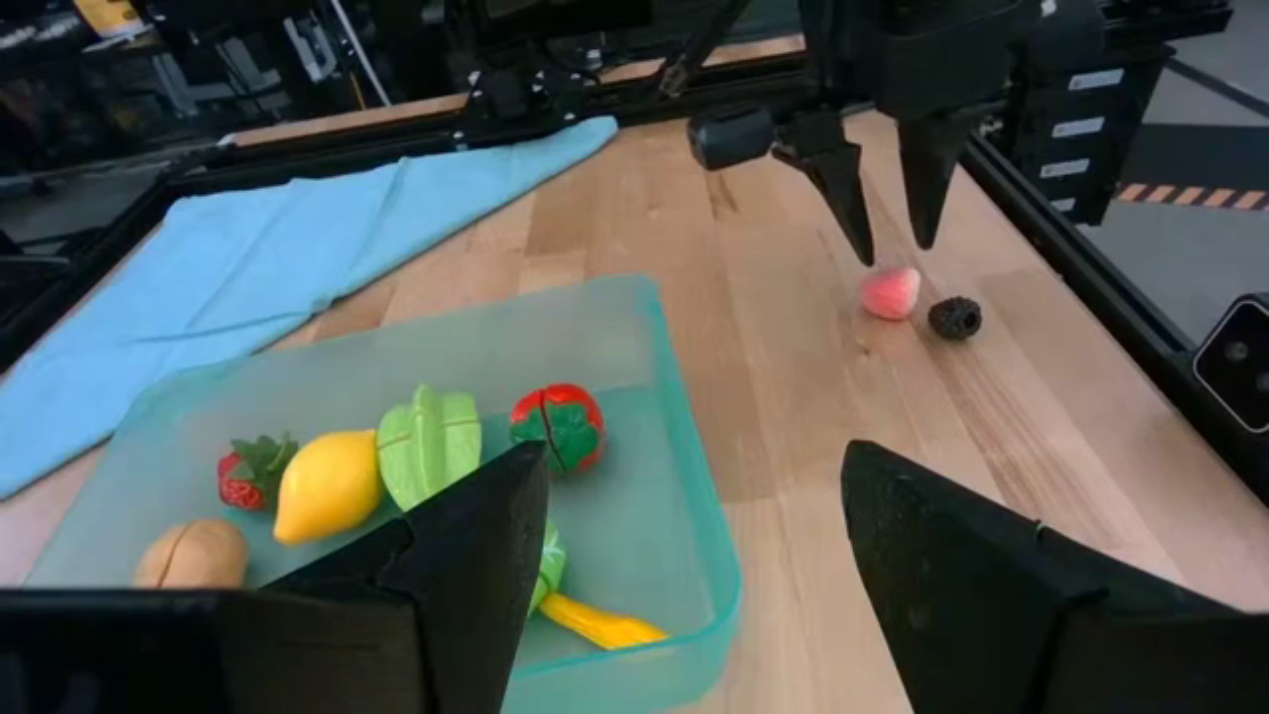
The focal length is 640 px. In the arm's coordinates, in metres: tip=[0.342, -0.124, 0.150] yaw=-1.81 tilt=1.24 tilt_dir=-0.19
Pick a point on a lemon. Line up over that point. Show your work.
Lemon: pixel (332, 492)
Where the gripper would land: below the picture
Offset right in the picture ≈ -0.166 m
Offset up in the picture ≈ 0.112 m
Picture right, in the arm's axes = (cos(yaw), sin(yaw)) = (cos(-1.81), sin(-1.81)) = (-0.237, -0.972)
Picture up, in the arm's axes = (-sin(yaw), cos(yaw)) = (0.972, -0.237)
Move = offset right * picture right + offset up * picture up = -0.166 * (-0.237, -0.972) + 0.112 * (0.972, -0.237) = (0.148, 0.135) m
Target = tip + move = (0.342, -0.124) + (0.148, 0.135) = (0.490, 0.011) m
Length of the move = sqrt(0.148^2 + 0.135^2) = 0.200 m
Already lined up (within 0.02 m)? 0.200 >= 0.02, so no
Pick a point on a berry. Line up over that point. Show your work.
Berry: pixel (954, 314)
Where the gripper would land: below the picture
Offset right in the picture ≈ 0.137 m
Offset up in the picture ≈ 0.201 m
Picture right, in the arm's axes = (cos(yaw), sin(yaw)) = (cos(-1.81), sin(-1.81)) = (-0.237, -0.972)
Picture up, in the arm's axes = (-sin(yaw), cos(yaw)) = (0.972, -0.237)
Move = offset right * picture right + offset up * picture up = 0.137 * (-0.237, -0.972) + 0.201 * (0.972, -0.237) = (0.163, -0.181) m
Target = tip + move = (0.342, -0.124) + (0.163, -0.181) = (0.505, -0.305) m
Length of the move = sqrt(0.163^2 + (-0.181)^2) = 0.244 m
Already lined up (within 0.02 m)? 0.244 >= 0.02, so no
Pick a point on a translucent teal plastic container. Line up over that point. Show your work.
Translucent teal plastic container: pixel (655, 568)
Where the gripper would land: below the picture
Offset right in the picture ≈ -0.024 m
Offset up in the picture ≈ 0.082 m
Picture right, in the arm's axes = (cos(yaw), sin(yaw)) = (cos(-1.81), sin(-1.81)) = (-0.237, -0.972)
Picture up, in the arm's axes = (-sin(yaw), cos(yaw)) = (0.972, -0.237)
Move = offset right * picture right + offset up * picture up = -0.024 * (-0.237, -0.972) + 0.082 * (0.972, -0.237) = (0.085, 0.004) m
Target = tip + move = (0.342, -0.124) + (0.085, 0.004) = (0.427, -0.120) m
Length of the move = sqrt(0.085^2 + 0.004^2) = 0.085 m
Already lined up (within 0.02 m)? 0.085 >= 0.02, so no
